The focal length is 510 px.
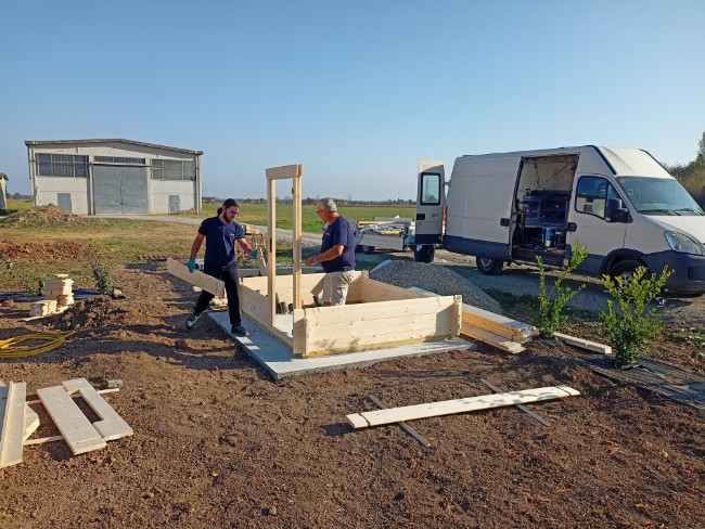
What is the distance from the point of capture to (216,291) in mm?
6730

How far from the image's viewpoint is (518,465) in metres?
3.71

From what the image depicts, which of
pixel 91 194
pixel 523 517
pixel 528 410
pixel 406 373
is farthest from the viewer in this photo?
pixel 91 194

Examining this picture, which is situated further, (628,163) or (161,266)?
(161,266)

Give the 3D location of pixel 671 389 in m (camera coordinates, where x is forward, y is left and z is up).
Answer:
(5.12, -3.18, -1.25)

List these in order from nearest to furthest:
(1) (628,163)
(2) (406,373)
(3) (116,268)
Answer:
(2) (406,373), (1) (628,163), (3) (116,268)

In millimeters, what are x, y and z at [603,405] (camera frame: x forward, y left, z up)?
(4816, -2356, -1328)

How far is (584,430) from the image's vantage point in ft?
14.1

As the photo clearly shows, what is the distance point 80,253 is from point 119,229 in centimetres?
1096

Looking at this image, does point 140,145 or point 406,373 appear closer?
point 406,373

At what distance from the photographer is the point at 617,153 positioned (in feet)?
32.7

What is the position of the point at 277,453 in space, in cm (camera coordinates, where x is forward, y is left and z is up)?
(380, 56, -140)

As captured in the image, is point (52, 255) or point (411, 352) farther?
point (52, 255)

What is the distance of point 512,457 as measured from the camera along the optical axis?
3.81m

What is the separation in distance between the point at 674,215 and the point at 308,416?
8027 millimetres

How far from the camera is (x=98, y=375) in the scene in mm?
5207

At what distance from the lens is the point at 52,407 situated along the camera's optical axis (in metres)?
4.30

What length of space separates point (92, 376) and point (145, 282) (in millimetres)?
6036

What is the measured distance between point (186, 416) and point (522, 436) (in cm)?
281

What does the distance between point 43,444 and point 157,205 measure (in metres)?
38.0

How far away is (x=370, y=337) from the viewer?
6125mm

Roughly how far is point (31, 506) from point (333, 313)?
11.1 ft

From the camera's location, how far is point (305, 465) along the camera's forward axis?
3646mm
